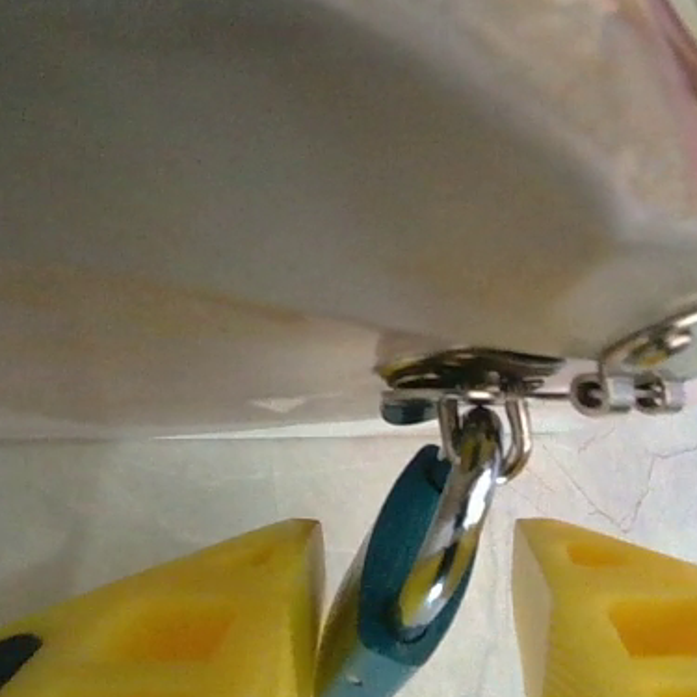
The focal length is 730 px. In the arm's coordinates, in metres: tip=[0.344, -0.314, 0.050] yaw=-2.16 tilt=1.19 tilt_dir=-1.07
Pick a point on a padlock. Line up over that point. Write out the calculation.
Padlock: at (389, 623)
Spot straight below the gripper: (419, 557)
Offset right in the picture ≈ -0.009 m
Offset up in the picture ≈ -0.008 m
Picture right, in the arm's axes = (cos(yaw), sin(yaw)) = (cos(-2.16), sin(-2.16)) = (-0.556, -0.831)
Picture up, in the arm's axes = (-sin(yaw), cos(yaw)) = (0.831, -0.556)
Move = offset right * picture right + offset up * picture up = -0.009 * (-0.556, -0.831) + (-0.008) * (0.831, -0.556) = (-0.002, 0.012) m
Target = tip + move = (0.344, -0.314) + (-0.002, 0.012) = (0.342, -0.302) m
Distance to move = sqrt((-0.002)^2 + 0.012^2) = 0.012 m
Already lined up (within 0.02 m)? 0.012 < 0.02, so yes
